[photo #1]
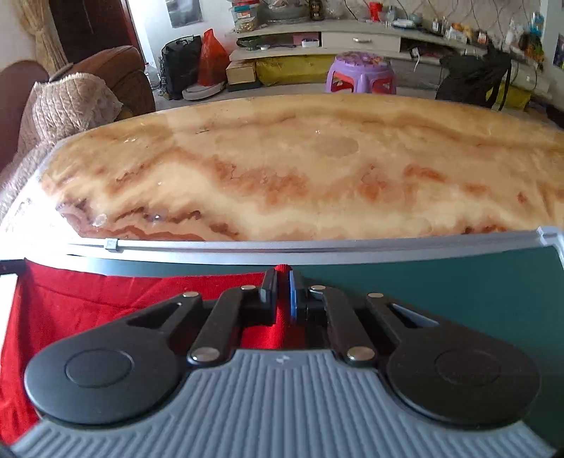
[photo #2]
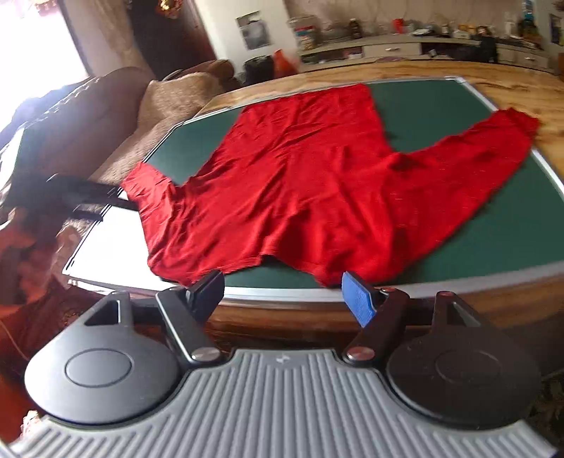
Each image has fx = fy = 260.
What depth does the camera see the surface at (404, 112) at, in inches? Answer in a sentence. Looking through the camera, the surface at (404, 112) is about 17.3 inches away.
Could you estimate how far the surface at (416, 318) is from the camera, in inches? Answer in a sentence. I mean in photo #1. Measured from the camera, the surface at (416, 318) is 2.8 inches away.
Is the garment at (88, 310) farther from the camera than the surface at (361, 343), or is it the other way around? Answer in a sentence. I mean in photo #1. Between the garment at (88, 310) and the surface at (361, 343), the object deeper in the scene is the garment at (88, 310).
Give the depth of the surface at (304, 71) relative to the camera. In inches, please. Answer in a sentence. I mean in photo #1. Judging by eye, the surface at (304, 71) is 54.3 inches from the camera.
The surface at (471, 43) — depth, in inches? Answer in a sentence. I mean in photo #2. Seen from the camera, the surface at (471, 43) lies at a depth of 51.1 inches.
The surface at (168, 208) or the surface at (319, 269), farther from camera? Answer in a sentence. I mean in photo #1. Ranking the surface at (168, 208) and the surface at (319, 269) by depth, the farther comes out as the surface at (168, 208).
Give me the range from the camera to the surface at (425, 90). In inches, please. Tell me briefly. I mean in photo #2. The scene depth at the surface at (425, 90) is 19.3 inches.
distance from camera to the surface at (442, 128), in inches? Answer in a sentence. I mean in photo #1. Looking through the camera, the surface at (442, 128) is about 11.5 inches away.
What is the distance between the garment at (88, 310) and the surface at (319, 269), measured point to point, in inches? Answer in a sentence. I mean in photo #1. The garment at (88, 310) and the surface at (319, 269) are 7.3 inches apart.
